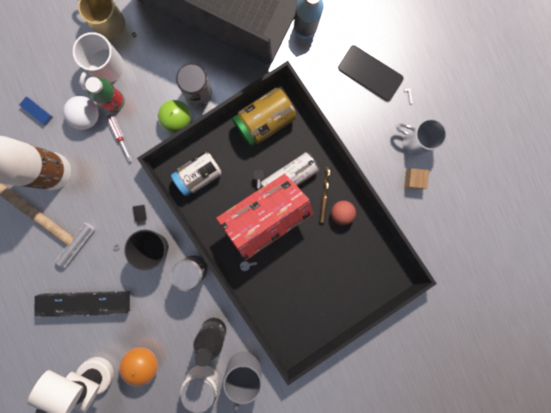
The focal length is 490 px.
- Work out how far the jar at (196, 174) is from the camera's viewpoint. Use cm.
- 109.6 centimeters.
- Does the block at (417, 179) lie beyond 50 centimeters of the camera?
- Yes.
- How far is the point at (49, 397) from where the picture was taken in cm?
- 80.7 centimeters.
